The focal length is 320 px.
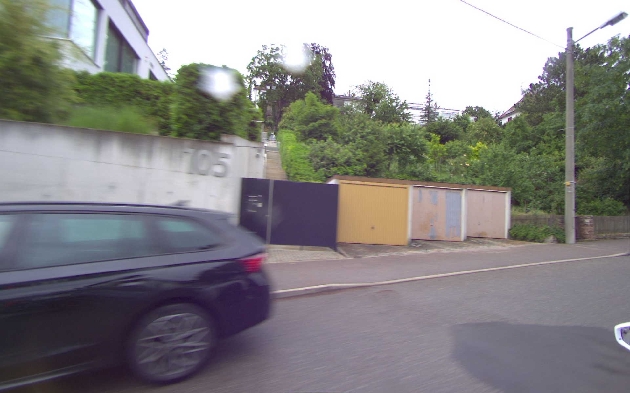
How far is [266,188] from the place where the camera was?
404 inches

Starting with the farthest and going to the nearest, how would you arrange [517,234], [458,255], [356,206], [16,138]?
[517,234], [356,206], [458,255], [16,138]

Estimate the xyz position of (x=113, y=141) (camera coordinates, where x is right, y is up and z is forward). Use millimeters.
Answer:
(-3876, 1044, 6130)

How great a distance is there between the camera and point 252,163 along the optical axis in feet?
45.6

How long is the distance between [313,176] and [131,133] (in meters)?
10.4

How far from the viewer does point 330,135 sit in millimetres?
22757

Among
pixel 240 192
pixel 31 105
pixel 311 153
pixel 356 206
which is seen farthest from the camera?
pixel 311 153

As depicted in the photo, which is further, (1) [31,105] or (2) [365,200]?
(2) [365,200]

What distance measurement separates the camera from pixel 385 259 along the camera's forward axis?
8484mm

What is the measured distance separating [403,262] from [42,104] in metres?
9.17

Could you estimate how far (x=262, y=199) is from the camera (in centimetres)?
1018

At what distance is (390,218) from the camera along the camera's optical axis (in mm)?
11893

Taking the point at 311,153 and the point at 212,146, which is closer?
the point at 212,146

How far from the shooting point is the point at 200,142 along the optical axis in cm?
696

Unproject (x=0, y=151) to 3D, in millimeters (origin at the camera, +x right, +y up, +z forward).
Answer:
(-5202, 752, 5300)

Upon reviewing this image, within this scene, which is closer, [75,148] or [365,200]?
[75,148]

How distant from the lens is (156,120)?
38.3 ft

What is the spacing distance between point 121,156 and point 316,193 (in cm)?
579

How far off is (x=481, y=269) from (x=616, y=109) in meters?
19.7

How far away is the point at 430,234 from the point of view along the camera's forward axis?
528 inches

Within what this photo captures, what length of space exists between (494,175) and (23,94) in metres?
23.0

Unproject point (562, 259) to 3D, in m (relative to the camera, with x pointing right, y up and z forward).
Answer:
(6.90, -1.66, 9.11)

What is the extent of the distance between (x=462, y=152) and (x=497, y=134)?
15206 millimetres
